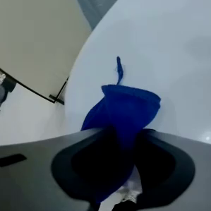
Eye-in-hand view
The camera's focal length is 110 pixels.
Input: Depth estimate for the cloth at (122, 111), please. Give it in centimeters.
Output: 11.0 centimeters
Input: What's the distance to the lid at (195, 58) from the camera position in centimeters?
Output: 11.1 centimeters
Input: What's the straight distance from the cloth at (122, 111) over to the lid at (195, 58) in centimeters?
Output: 13.2 centimeters
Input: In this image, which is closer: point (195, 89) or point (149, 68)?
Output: point (195, 89)
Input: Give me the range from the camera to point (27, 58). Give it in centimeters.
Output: 63.5 centimeters
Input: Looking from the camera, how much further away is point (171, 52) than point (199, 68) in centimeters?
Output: 2.3 centimeters
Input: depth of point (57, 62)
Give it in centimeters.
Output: 81.9 centimeters
